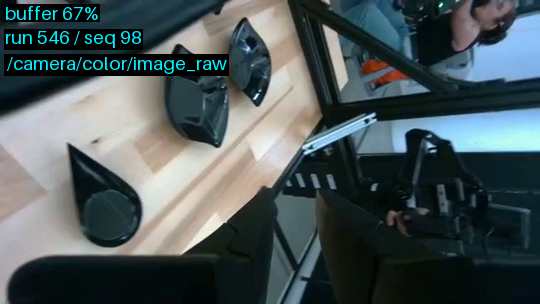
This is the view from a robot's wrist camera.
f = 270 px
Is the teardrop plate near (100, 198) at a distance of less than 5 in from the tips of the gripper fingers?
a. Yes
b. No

b. No

